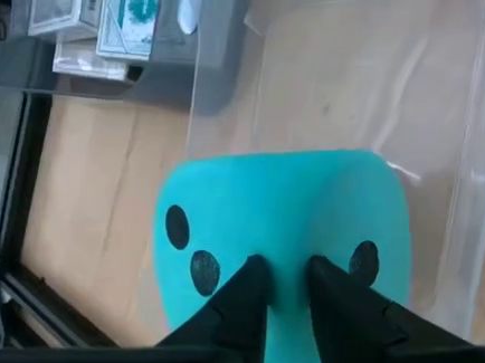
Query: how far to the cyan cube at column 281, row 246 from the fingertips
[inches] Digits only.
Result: 0.6
